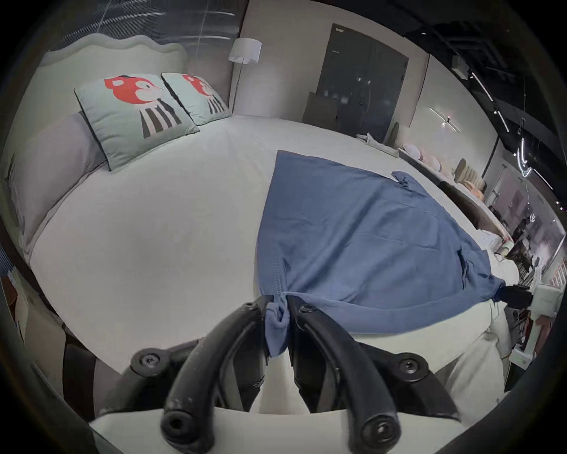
As for the point at (x=249, y=183) and the point at (x=355, y=124), the farther away is the point at (x=355, y=124).
Of the two, the point at (x=353, y=117) and the point at (x=167, y=154), the one nearest the camera is the point at (x=167, y=154).
Comparing how far the point at (x=410, y=226) and the point at (x=192, y=284) are from the camera, the farther is the point at (x=410, y=226).
The point at (x=152, y=142) has a depth from the camera of 35.3 cm.
The real-world distance between the point at (x=353, y=117) and the point at (x=192, y=284) is approximately 317.4 cm.
The vector from the point at (x=249, y=183) to the point at (x=355, y=124) has a length of 300.3 cm.
The estimated distance from the point at (x=152, y=142) to the point at (x=167, y=154) is 8.7 cm.
